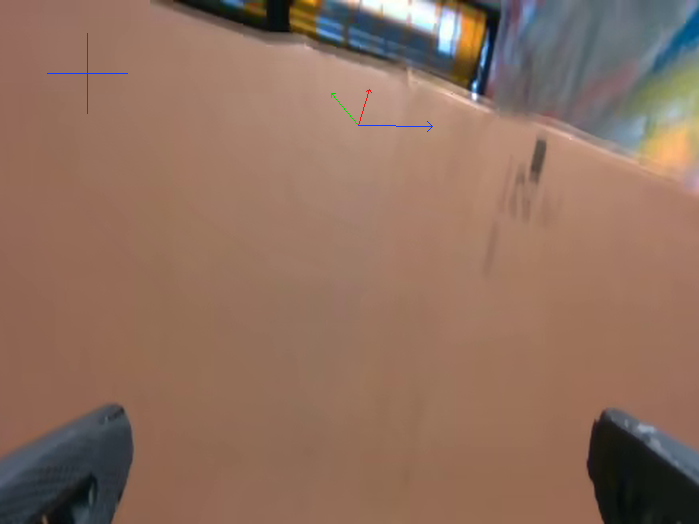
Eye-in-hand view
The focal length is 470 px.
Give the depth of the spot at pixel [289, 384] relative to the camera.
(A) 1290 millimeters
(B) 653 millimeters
B

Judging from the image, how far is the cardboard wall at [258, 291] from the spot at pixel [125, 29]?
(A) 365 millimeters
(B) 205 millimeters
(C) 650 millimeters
A

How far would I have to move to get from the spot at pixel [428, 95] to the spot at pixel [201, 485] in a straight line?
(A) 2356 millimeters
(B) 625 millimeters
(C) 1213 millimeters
B

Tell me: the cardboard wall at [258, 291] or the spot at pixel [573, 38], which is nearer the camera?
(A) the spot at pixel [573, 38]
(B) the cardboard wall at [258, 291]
B

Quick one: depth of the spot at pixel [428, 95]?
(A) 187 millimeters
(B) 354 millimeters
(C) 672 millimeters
C

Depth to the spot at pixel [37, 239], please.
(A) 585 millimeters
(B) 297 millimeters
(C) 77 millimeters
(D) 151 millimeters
A

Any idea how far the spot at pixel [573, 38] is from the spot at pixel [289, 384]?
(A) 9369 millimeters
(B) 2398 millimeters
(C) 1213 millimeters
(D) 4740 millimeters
C

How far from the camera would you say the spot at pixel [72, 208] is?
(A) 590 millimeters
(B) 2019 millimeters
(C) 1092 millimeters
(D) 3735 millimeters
A

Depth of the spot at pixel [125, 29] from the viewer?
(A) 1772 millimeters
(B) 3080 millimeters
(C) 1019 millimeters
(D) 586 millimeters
D

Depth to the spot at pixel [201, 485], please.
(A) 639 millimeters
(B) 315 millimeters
A

